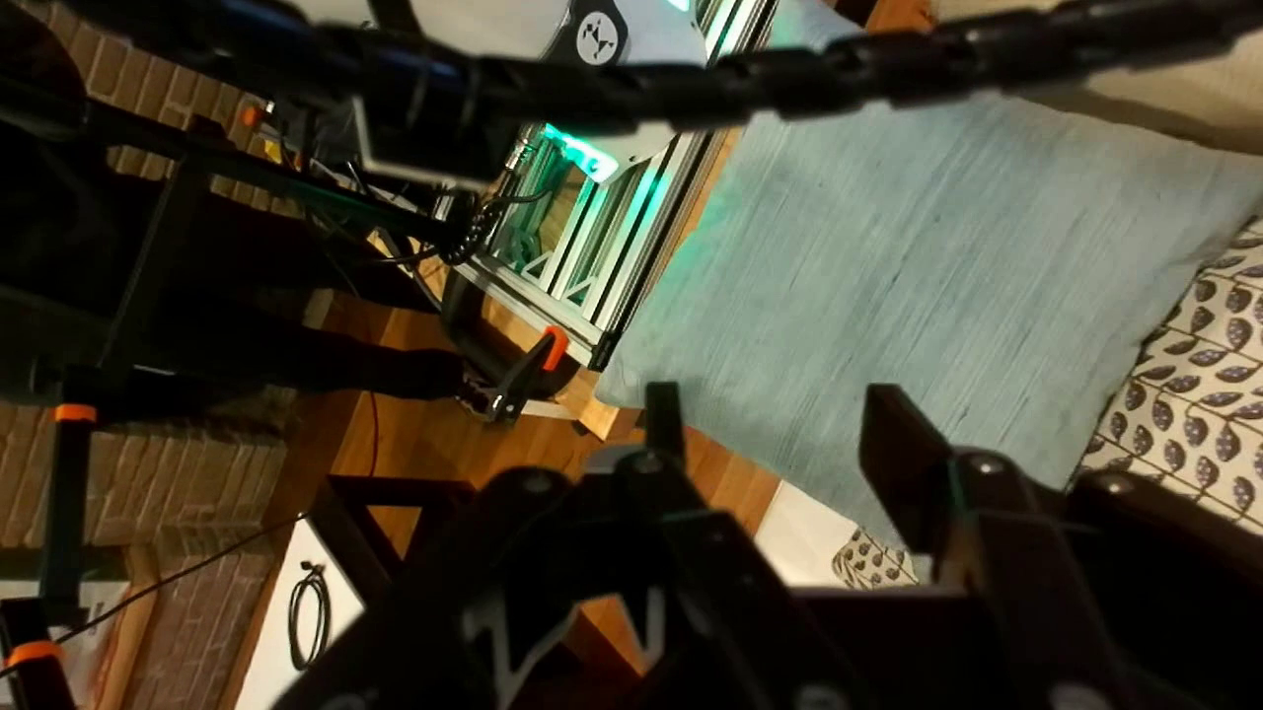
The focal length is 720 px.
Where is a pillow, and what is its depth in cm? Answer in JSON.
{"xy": [949, 249], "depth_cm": 47.8}
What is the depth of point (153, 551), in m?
2.61
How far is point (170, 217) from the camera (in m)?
0.84
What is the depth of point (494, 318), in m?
0.79
